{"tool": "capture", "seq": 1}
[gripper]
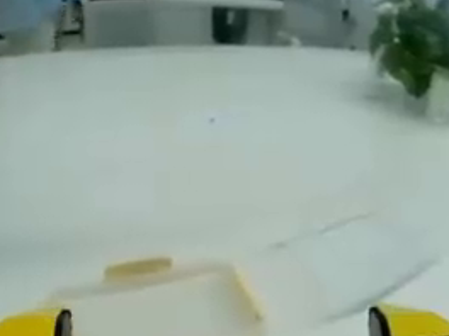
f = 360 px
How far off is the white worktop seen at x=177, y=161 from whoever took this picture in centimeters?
51.1 cm
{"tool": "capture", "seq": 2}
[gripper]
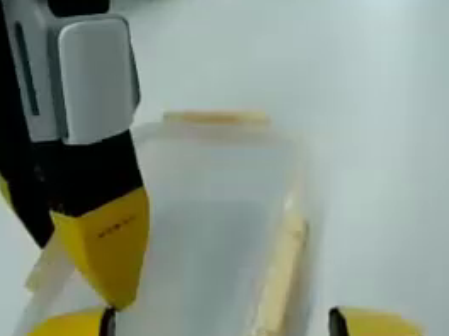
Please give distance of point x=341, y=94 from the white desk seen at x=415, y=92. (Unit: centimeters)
6.5 cm
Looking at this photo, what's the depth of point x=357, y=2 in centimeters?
39.3 cm
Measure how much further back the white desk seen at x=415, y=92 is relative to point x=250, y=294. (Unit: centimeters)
7.0 cm
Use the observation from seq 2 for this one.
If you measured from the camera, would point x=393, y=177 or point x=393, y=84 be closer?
point x=393, y=177
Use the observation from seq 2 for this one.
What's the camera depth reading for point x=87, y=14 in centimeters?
8.3 cm
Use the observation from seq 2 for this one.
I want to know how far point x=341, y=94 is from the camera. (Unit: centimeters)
28.7 cm
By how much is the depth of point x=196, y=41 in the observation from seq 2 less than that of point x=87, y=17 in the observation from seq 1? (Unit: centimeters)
58.7 cm
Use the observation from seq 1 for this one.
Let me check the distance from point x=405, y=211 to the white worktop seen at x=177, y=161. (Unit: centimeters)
32.7 cm
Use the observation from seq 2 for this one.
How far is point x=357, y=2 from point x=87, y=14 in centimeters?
40.5 cm
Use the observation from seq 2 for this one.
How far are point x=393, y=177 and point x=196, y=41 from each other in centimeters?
29.0 cm
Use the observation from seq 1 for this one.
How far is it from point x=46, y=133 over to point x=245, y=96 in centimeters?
42.9 cm
